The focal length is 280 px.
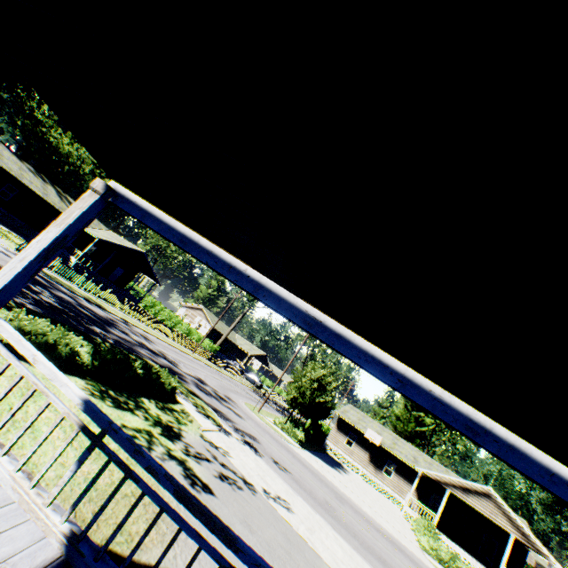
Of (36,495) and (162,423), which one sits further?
(162,423)

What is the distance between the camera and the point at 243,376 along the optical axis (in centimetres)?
5634

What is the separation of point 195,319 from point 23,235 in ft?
106

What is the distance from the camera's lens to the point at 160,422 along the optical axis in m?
9.90

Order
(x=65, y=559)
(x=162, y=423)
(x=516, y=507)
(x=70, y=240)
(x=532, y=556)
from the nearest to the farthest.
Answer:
1. (x=65, y=559)
2. (x=70, y=240)
3. (x=162, y=423)
4. (x=516, y=507)
5. (x=532, y=556)

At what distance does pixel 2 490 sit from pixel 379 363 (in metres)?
4.26

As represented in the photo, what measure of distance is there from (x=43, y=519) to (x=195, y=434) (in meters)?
8.94

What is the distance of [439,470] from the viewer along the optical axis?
3309cm

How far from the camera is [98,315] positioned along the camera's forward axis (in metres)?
19.0

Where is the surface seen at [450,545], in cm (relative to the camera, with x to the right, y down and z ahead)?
(1439, 2261, 2456)

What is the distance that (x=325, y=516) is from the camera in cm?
1226

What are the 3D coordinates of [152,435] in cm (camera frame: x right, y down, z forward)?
(-400, 459, 861)

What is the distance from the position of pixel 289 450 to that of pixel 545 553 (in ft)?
74.2

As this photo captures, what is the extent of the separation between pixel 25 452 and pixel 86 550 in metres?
3.31

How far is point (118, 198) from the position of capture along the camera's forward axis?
4379 millimetres

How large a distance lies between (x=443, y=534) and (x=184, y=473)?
101ft

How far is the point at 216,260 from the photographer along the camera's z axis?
12.9ft

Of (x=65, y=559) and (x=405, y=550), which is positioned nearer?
(x=65, y=559)

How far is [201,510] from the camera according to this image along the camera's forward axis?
2.86 metres

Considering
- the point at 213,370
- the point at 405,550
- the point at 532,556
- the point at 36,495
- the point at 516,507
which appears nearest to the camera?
the point at 36,495

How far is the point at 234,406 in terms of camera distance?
22.0m

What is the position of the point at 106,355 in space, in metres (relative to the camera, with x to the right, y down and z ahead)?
(-6.37, 2.56, 10.17)

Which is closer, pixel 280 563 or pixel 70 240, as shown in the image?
pixel 70 240
